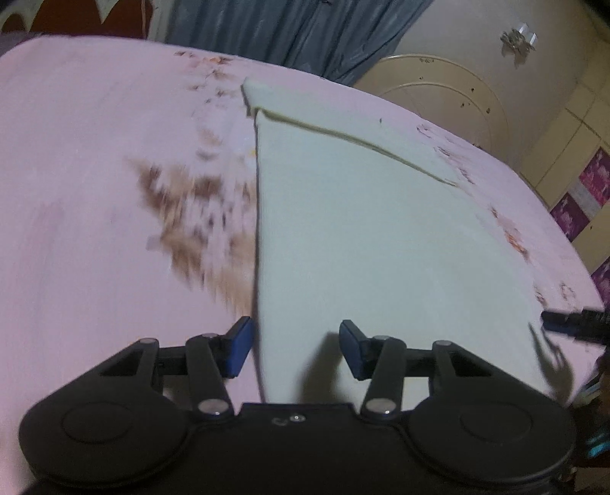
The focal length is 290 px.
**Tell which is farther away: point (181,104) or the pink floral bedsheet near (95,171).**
point (181,104)

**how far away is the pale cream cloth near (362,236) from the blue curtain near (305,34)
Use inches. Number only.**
63.6

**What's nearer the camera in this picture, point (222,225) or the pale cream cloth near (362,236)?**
point (222,225)

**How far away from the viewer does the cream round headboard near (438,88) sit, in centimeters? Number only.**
157.0

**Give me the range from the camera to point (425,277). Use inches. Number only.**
9.5

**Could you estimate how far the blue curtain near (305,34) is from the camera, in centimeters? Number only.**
124.8

